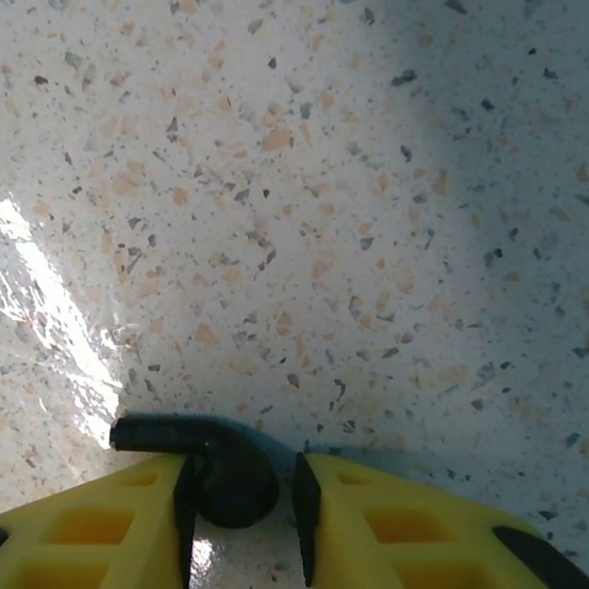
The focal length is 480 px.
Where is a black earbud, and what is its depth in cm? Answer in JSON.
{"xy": [234, 479], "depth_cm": 8.6}
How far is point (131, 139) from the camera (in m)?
0.09
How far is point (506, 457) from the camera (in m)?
0.09
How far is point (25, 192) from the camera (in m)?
0.09
